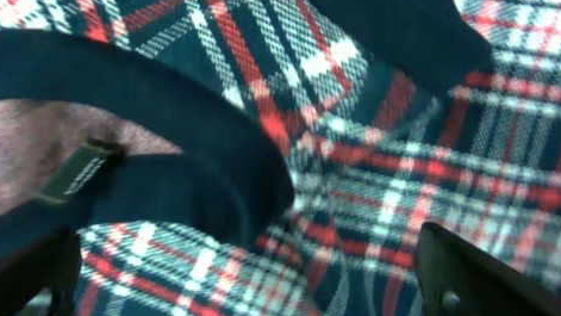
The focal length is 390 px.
[request] How much more forward travel do the fingers need to be level with the plaid garment at pixel (x=548, y=180), in cm?
[reply] Approximately 4.3 centimeters.
[request] Please report the left/right offset of the plaid garment at pixel (x=548, y=180) from the gripper. Give it in cm.
[reply] Right 11.0 centimeters.
